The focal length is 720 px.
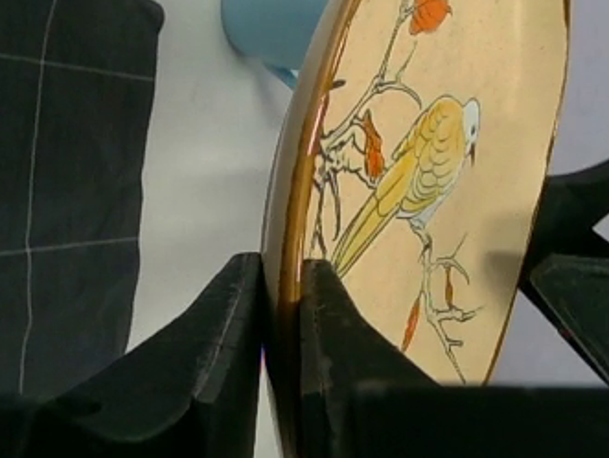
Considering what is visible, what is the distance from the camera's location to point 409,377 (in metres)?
0.084

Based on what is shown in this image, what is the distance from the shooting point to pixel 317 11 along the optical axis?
40.4 centimetres

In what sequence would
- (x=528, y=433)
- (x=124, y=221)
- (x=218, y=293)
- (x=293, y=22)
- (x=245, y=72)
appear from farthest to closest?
(x=245, y=72) → (x=293, y=22) → (x=124, y=221) → (x=218, y=293) → (x=528, y=433)

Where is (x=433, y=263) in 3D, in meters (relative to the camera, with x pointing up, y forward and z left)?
(-0.011, 0.231, -0.041)

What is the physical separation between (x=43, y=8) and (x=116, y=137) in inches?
3.11

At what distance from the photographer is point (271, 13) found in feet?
1.399

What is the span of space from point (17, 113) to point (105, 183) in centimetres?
6.6

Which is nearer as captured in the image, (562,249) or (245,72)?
(562,249)

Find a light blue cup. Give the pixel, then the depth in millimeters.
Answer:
(280, 10), 421 millimeters

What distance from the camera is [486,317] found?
0.275 metres

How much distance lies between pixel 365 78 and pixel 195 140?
0.963 ft

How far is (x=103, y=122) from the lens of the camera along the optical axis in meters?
0.369

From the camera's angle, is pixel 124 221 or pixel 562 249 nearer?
pixel 562 249

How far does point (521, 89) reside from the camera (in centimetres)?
24.9

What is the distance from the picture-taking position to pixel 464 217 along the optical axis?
0.245 metres

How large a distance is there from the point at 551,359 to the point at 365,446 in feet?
2.967

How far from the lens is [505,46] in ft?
0.755

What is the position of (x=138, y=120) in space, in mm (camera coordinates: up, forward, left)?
(59, 390, 90)
